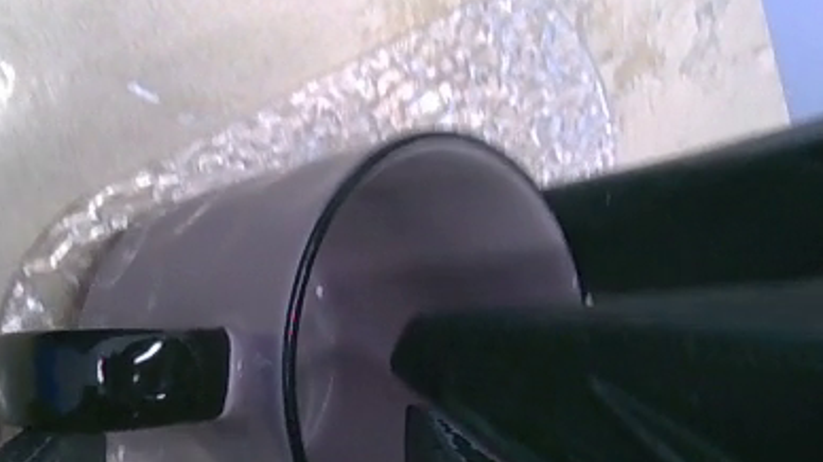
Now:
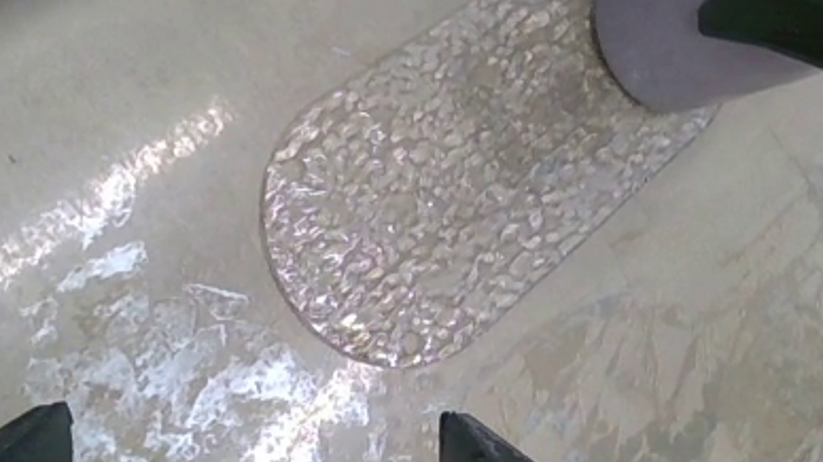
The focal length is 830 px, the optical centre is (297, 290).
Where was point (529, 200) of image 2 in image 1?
hidden
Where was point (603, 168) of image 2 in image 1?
hidden
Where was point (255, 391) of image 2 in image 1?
out of view
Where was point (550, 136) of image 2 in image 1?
hidden
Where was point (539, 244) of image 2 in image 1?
hidden
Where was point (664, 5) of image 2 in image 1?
moved
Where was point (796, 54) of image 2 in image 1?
moved
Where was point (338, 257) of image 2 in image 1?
hidden
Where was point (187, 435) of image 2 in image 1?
out of view
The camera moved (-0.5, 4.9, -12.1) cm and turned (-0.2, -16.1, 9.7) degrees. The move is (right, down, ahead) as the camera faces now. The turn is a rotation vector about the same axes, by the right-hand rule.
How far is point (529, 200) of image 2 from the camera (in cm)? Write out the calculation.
Match in image 1: hidden, so can't triangulate
Depth by eye ≈ 37.0 cm
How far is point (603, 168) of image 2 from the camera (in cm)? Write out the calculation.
Match in image 1: hidden, so can't triangulate
Depth by eye ≈ 39.0 cm
